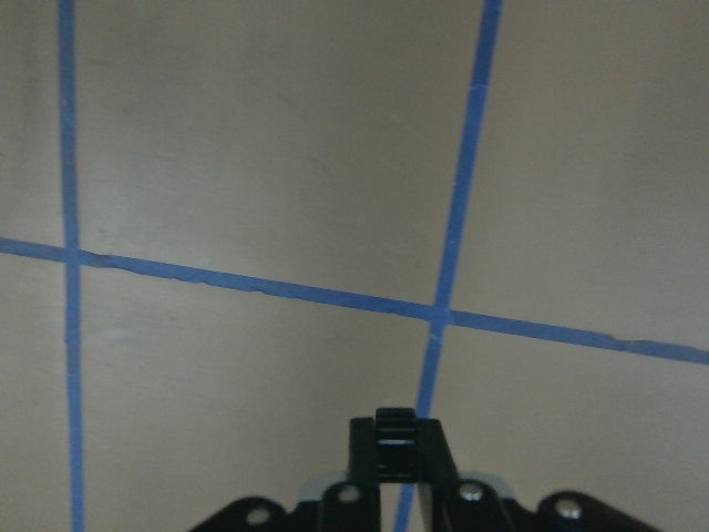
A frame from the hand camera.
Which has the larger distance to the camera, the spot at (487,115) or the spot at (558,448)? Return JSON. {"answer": "spot at (558,448)"}
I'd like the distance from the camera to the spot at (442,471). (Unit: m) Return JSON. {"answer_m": 0.125}
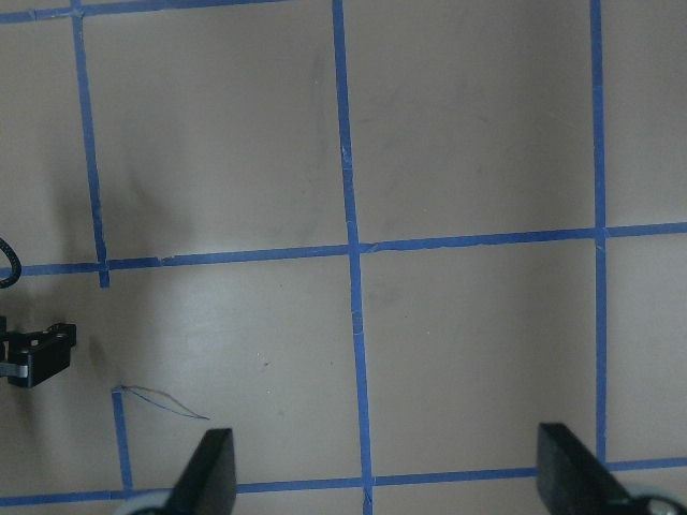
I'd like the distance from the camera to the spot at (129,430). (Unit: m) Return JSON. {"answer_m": 0.509}
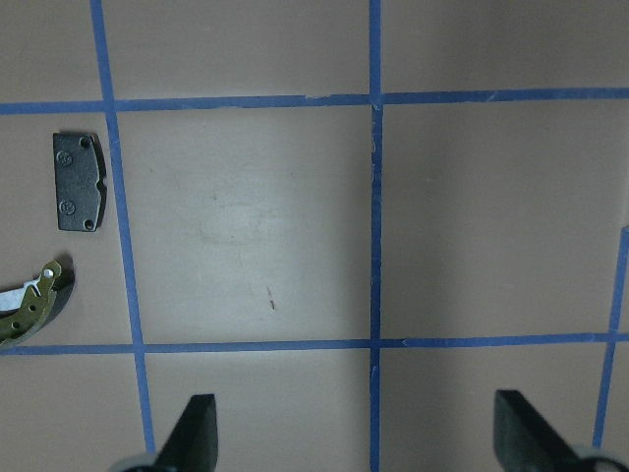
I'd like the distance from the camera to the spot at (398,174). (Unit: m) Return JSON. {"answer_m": 0.425}
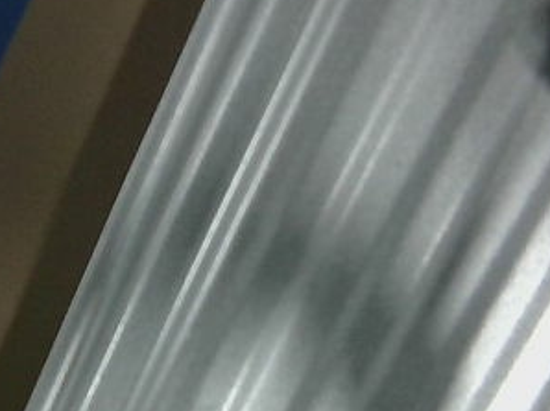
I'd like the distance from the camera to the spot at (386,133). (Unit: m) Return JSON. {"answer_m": 0.149}
